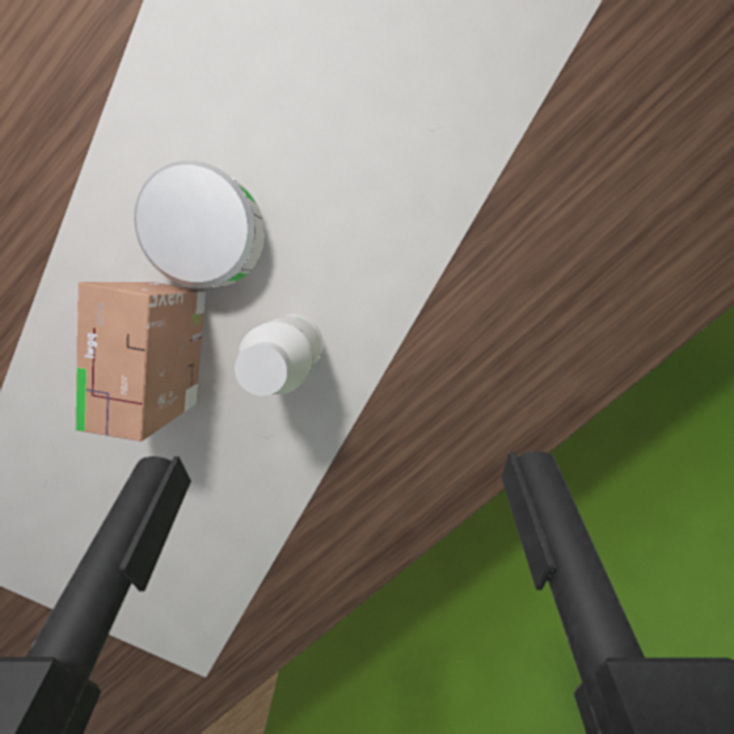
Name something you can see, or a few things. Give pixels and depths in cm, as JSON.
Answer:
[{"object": "box", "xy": [135, 355], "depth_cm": 24.5}, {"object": "bottle", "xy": [278, 355], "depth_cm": 22.5}, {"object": "can", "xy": [198, 224], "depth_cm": 27.4}]

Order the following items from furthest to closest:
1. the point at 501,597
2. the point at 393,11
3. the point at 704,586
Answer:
the point at 501,597
the point at 704,586
the point at 393,11

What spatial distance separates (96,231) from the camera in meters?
0.31

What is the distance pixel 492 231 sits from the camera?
30.6cm

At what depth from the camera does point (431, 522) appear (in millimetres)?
361

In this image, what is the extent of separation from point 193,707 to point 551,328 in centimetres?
51.6

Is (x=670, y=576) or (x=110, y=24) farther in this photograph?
(x=670, y=576)

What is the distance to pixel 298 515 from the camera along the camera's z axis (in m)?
0.36

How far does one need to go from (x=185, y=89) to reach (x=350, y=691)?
2.610 feet

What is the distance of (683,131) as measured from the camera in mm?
289

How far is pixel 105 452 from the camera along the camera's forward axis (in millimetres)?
350

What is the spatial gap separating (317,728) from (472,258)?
73.4cm

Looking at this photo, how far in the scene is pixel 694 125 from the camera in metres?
0.29

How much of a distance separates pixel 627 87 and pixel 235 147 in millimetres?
288

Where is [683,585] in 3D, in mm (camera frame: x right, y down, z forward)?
(319, 220, 398)

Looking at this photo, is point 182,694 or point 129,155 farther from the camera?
point 182,694

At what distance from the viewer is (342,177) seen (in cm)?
29.8

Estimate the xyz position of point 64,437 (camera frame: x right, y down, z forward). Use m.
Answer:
(-0.265, 0.062, 0.347)
